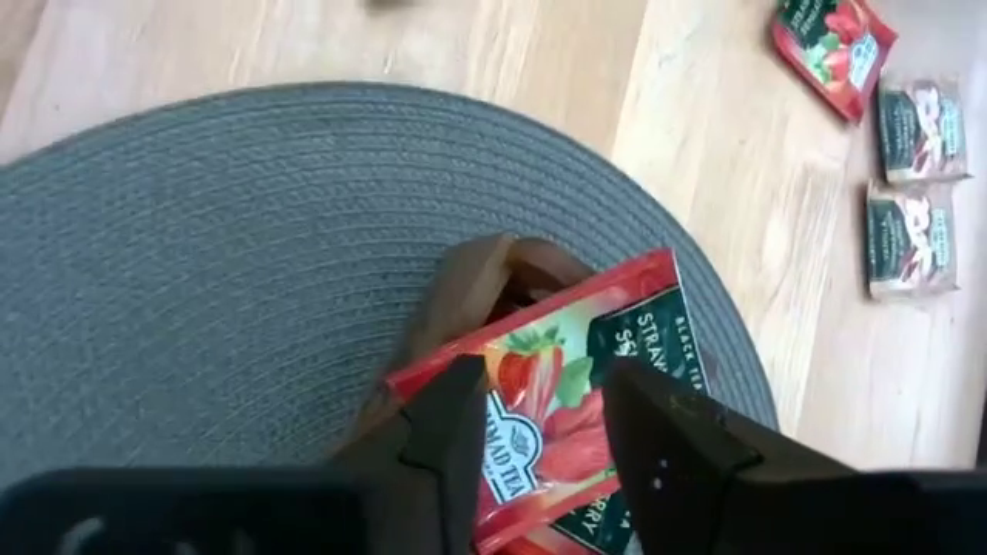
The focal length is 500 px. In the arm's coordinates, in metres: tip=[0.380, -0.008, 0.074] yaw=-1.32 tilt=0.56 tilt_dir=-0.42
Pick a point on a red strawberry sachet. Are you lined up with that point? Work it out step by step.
Red strawberry sachet: at (563, 393)
Where the gripper would land: (518, 361)
Error right in the image ~ 0.012 m
Error up in the image ~ -0.008 m
Image right, in the arm's axes = (cos(yaw), sin(yaw)) = (cos(-1.32), sin(-1.32)) = (0.248, -0.969)
Image up, in the arm's axes = (-sin(yaw), cos(yaw)) = (0.969, 0.248)
Move = error right * image right + error up * image up = 0.012 * (0.248, -0.969) + (-0.008) * (0.969, 0.248) = (-0.005, -0.014) m
Goal = tip + move = (0.380, -0.008) + (-0.005, -0.014) = (0.375, -0.022) m
Distance to move = sqrt((-0.005)**2 + (-0.014)**2) = 0.015 m
Lined up (within 0.02 m)? 0.015 < 0.02, so yes
